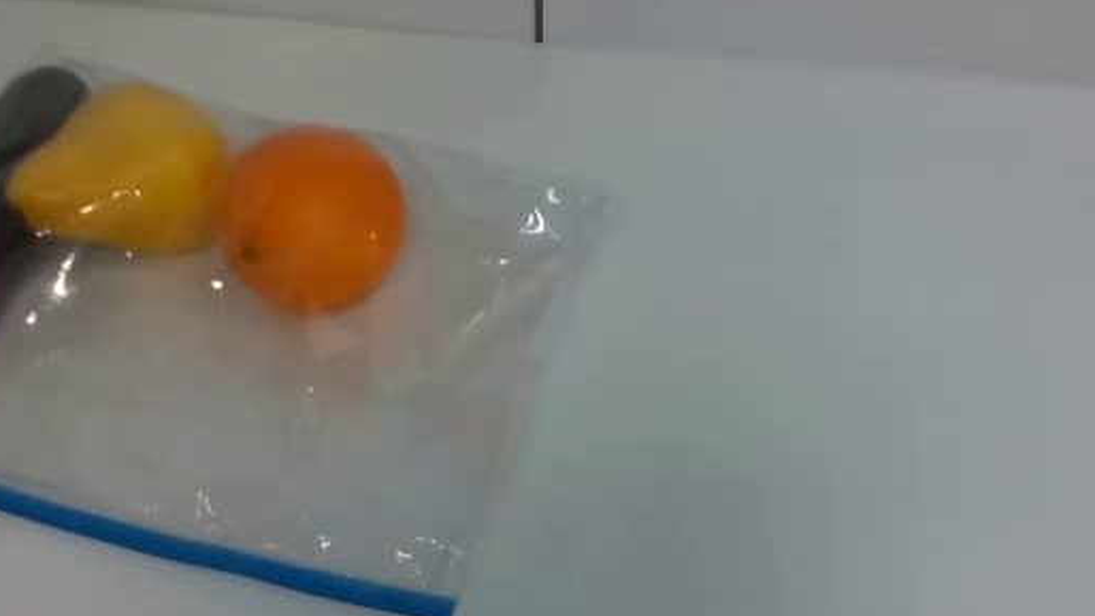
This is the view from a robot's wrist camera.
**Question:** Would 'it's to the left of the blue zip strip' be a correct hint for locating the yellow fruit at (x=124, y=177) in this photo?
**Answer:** Yes

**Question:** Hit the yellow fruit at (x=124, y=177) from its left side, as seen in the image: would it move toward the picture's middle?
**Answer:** Yes

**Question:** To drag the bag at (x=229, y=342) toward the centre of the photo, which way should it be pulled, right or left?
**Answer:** Right

